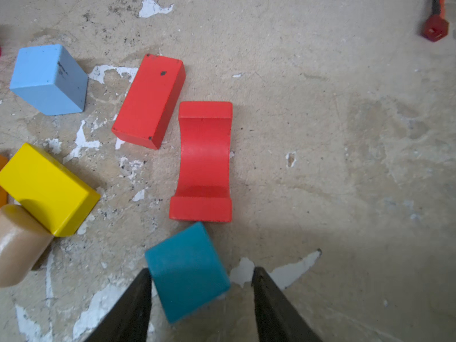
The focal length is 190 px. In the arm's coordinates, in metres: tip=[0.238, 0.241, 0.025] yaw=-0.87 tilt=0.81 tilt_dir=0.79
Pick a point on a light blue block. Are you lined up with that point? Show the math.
Light blue block: pixel (48, 82)
Where the gripper would land if lowered straight down: (199, 279)
Error right in the image ≈ -0.092 m
Error up in the image ≈ 0.105 m
Image right, in the arm's axes = (cos(yaw), sin(yaw)) = (cos(-0.87), sin(-0.87)) = (0.645, -0.764)
Image up, in the arm's axes = (-sin(yaw), cos(yaw)) = (0.764, 0.645)
Move = error right * image right + error up * image up = -0.092 * (0.645, -0.764) + 0.105 * (0.764, 0.645) = (0.021, 0.138) m
Target = tip + move = (0.238, 0.241) + (0.021, 0.138) = (0.259, 0.379) m
Distance to move = sqrt(0.021^2 + 0.138^2) = 0.140 m
Lined up (within 0.02 m)? 0.140 >= 0.02, so no
